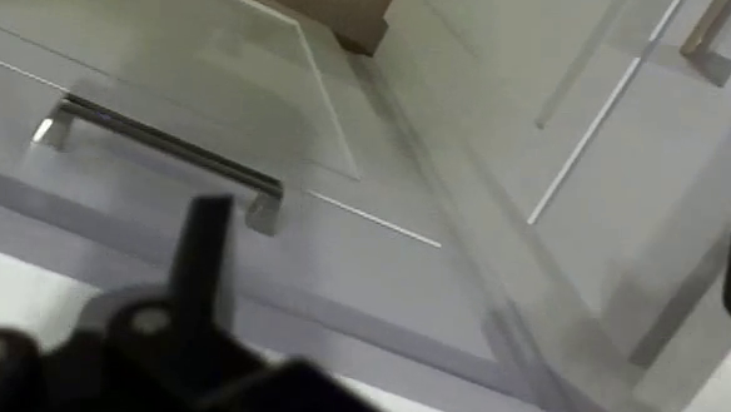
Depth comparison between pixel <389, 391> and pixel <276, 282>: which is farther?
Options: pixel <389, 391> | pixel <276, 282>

pixel <276, 282>

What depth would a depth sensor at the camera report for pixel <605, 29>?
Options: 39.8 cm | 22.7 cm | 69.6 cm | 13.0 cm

69.6 cm

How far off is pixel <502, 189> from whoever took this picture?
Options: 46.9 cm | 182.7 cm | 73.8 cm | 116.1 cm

73.8 cm

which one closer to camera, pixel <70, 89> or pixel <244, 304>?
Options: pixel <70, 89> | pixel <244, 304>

pixel <244, 304>

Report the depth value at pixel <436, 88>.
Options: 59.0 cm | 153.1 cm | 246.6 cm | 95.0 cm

95.0 cm

